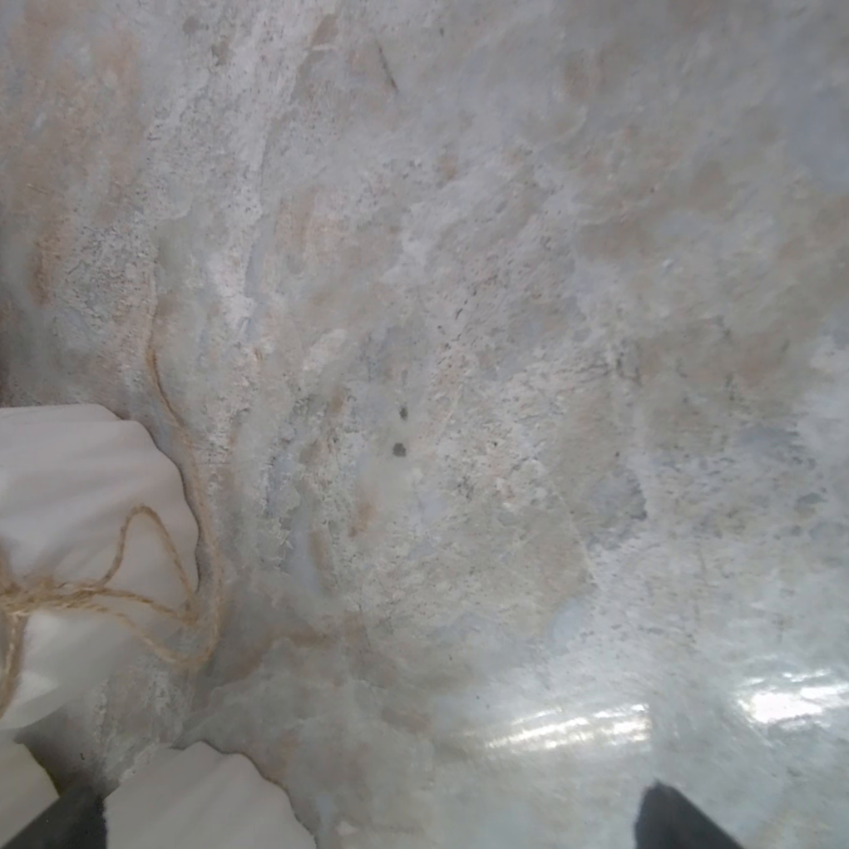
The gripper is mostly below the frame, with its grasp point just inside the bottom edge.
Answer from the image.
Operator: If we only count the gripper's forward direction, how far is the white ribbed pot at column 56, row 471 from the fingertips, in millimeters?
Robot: 95 mm in the pointing direction.
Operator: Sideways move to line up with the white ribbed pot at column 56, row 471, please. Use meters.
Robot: Best guess: 0.101 m left.
